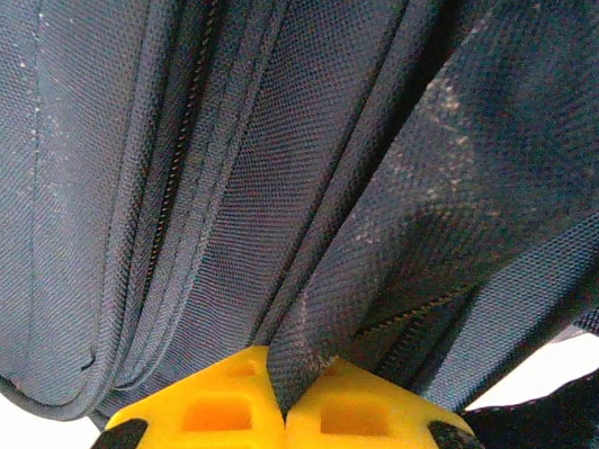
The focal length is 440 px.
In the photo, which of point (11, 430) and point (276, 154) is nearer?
point (276, 154)

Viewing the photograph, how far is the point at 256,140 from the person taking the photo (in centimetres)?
9.1

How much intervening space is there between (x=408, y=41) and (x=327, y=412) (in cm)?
5.9

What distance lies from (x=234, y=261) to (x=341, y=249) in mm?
37

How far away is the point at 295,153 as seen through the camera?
8.6cm

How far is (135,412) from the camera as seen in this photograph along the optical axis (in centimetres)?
6.5

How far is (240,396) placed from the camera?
72mm

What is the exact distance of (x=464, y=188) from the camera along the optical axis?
6.4cm

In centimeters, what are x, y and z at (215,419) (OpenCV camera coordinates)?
(-1.4, 3.2, 7.2)

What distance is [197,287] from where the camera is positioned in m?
0.109

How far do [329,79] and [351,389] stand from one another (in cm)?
5.3

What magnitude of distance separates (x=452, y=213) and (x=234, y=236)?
0.164 feet

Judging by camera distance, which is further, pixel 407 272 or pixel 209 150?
pixel 209 150

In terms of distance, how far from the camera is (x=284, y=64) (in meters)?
0.083

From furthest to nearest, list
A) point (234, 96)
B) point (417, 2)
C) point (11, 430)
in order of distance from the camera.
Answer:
point (11, 430)
point (234, 96)
point (417, 2)

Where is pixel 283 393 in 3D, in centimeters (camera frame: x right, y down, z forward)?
(-0.3, 2.7, 7.0)

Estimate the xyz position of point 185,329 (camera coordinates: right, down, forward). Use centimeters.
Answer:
(-3.0, 2.8, 11.6)

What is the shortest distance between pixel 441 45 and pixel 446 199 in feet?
0.082

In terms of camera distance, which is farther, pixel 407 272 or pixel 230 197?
pixel 230 197

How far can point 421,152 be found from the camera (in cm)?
6.6

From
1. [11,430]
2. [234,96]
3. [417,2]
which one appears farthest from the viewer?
[11,430]

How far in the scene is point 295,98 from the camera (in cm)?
8.4
